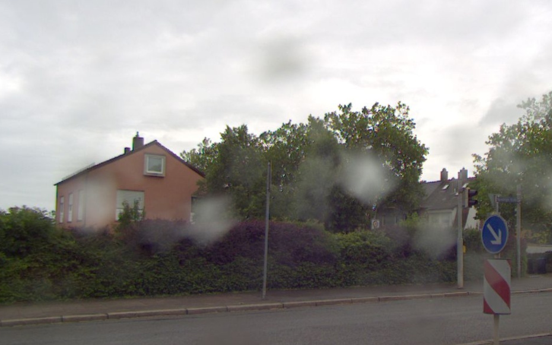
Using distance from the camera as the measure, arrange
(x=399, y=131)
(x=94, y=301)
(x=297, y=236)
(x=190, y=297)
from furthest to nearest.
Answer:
(x=399, y=131) > (x=297, y=236) > (x=190, y=297) > (x=94, y=301)

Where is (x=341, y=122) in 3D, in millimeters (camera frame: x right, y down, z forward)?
(6178, -4433, 54752)

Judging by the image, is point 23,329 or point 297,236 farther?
point 297,236

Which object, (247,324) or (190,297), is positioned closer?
(190,297)

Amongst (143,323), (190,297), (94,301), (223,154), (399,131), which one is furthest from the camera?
(399,131)

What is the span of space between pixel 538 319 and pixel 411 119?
5292cm

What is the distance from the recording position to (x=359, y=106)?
5406cm

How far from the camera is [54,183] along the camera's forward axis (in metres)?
53.6

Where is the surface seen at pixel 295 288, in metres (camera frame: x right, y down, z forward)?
(0.57, 3.13, 16.27)

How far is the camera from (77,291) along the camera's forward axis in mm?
13689

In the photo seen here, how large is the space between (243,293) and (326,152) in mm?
25294

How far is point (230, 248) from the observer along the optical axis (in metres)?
15.4

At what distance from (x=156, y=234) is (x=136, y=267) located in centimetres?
91

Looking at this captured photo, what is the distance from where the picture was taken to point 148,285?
47.5ft

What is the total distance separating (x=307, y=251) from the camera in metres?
16.7

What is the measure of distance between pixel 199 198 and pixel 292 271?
77.7 feet

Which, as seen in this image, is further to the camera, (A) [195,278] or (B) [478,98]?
(A) [195,278]

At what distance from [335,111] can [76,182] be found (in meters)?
23.8

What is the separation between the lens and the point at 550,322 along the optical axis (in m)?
5.97

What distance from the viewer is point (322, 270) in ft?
55.2

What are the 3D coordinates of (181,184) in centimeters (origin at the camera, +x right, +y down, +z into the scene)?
(-708, 95, 4514)

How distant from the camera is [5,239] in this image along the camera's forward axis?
1314cm

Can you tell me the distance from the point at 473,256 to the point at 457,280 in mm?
326
